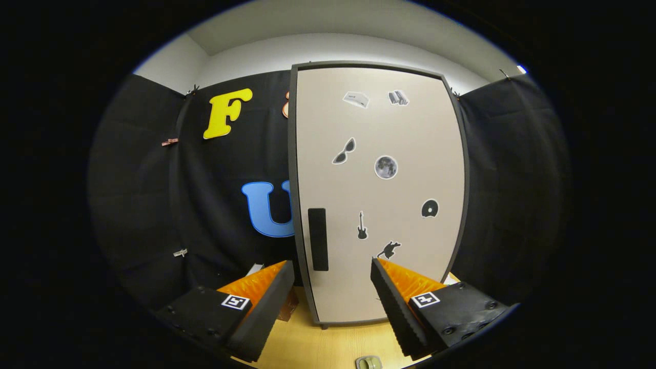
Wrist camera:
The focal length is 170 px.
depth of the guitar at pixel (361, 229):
31.6 cm
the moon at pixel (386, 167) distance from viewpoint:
29.9 cm
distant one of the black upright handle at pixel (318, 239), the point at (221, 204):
The point at (221, 204)
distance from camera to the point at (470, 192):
92.7 cm
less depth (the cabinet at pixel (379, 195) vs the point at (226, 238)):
The cabinet at pixel (379, 195)
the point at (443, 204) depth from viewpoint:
30.0 cm
